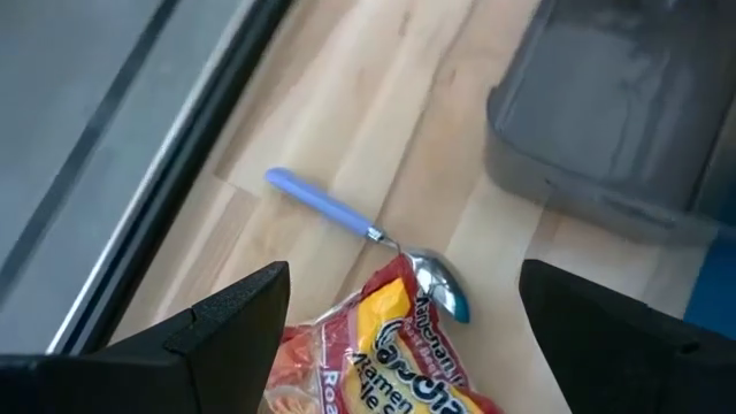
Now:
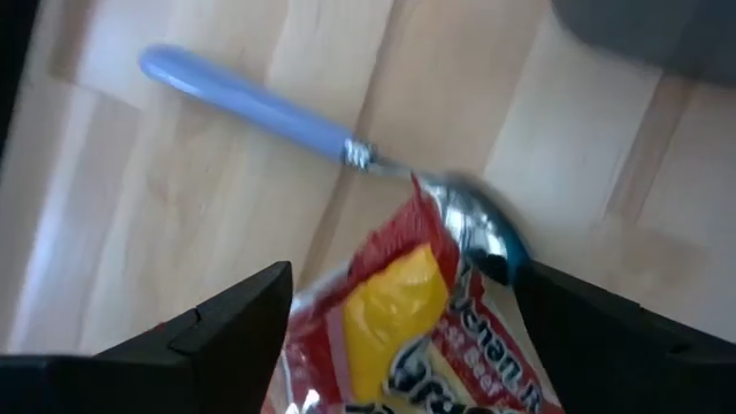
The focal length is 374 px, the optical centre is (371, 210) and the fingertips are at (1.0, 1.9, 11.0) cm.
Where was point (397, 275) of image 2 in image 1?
[384, 293]
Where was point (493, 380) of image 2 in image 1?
[436, 368]
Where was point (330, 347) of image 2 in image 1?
[348, 326]
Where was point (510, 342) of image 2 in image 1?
[450, 350]
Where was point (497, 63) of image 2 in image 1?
[456, 193]
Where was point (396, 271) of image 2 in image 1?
[383, 291]
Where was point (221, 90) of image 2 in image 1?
[305, 193]
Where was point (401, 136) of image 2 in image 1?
[401, 227]
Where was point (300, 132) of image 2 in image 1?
[345, 220]
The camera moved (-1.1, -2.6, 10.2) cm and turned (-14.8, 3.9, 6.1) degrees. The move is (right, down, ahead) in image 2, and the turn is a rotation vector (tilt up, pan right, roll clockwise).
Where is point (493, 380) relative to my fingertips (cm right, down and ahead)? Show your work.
Match in image 1: (436, 368)
Lens distortion: small
Corrected for the turn = (436, 368) rotated by (14.8, -3.9, -6.1) degrees = (417, 257)
Parallax in y = 257 - 380 = -123 px
Pixels from centre = 257 - 210 = 47 px
Depth = (focal length · move down - pixels from centre · move ahead) / parallax = (374 · (-2.6) - 47 · 10.2) / (-123) = (-972.4 - 479.4) / (-123) = -1451.8 / (-123) = 11.8 cm
Right of the camera = (x - centre x) · depth / focal length = (493 - 371) · 11.8 / 374 = 3.8 cm
Down from the camera = (y - centre y) · depth / focal length = (380 - 210) · 11.8 / 374 = 5.4 cm
From the fingertips = (right, down, depth) - fingertips = (3.8, 5.4, 11.8) - (1.0, 1.9, 11.0) = (2.8, 3.5, 0.8) cm
Between the fingers? no
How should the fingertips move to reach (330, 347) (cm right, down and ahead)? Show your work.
Match in image 1: (348, 326)
Lens distortion: small
Corrected for the turn = (348, 326) rotated by (14.8, -3.9, -6.1) degrees = (331, 229)
Parallax in y = 229 - 347 = -118 px
Pixels from centre = 229 - 210 = 19 px
Depth = (focal length · move down - pixels from centre · move ahead) / parallax = (374 · (-2.6) - 19 · 10.2) / (-118) = (-972.4 - 193.8) / (-118) = -1166.2 / (-118) = 9.9 cm
Right of the camera = (x - centre x) · depth / focal length = (330 - 371) · 9.9 / 374 = -1.1 cm
Down from the camera = (y - centre y) · depth / focal length = (347 - 210) · 9.9 / 374 = 3.6 cm
From the fingertips = (right, down, depth) - fingertips = (-1.1, 3.6, 9.9) - (1.0, 1.9, 11.0) = (-2.1, 1.7, -1.1) cm
Between the fingers? maybe
